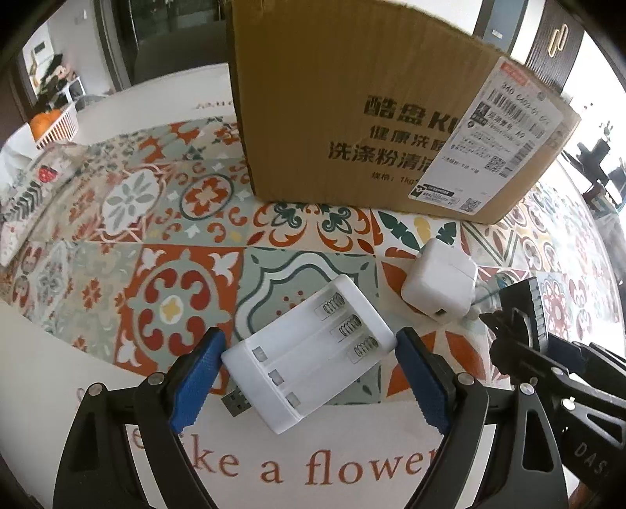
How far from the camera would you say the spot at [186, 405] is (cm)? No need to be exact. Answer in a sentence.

That's 7 centimetres.

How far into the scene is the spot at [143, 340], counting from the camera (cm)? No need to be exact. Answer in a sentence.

It's roughly 13 centimetres from the lens.

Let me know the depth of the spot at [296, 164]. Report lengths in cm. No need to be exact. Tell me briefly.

14 centimetres from the camera.

